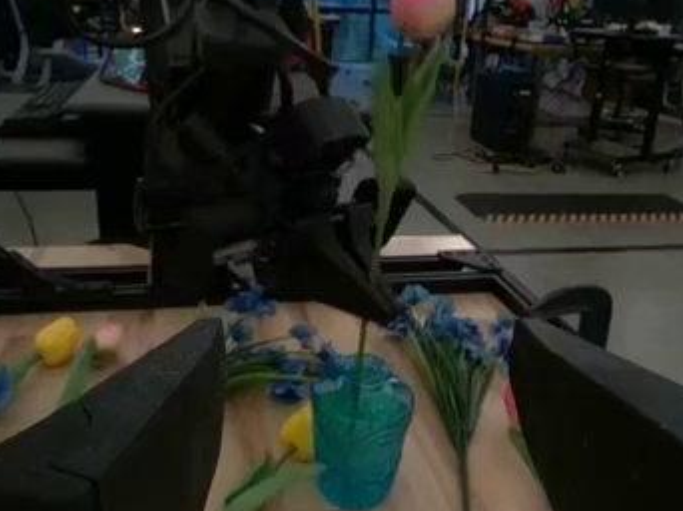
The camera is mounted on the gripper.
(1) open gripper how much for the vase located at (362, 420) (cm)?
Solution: Around 5.9 cm across.
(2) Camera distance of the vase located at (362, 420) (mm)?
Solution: About 410 mm from the camera.
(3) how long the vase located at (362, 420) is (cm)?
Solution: I'd guess 9.8 cm.
